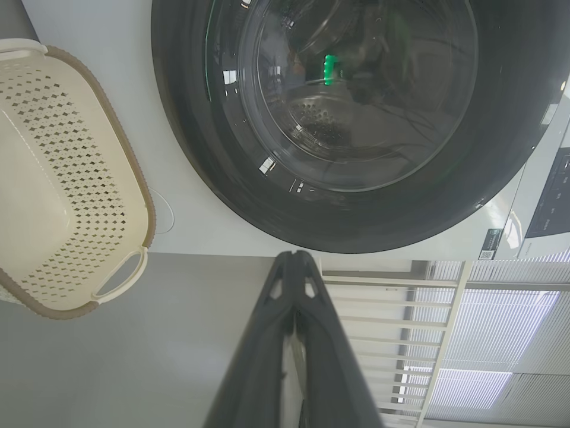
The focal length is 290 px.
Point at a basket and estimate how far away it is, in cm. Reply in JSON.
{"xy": [39, 211], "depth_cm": 41.5}
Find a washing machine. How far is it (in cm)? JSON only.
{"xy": [364, 128], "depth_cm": 41.8}
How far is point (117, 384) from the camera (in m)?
0.535
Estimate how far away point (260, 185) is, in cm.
41.5
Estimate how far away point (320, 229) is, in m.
0.430
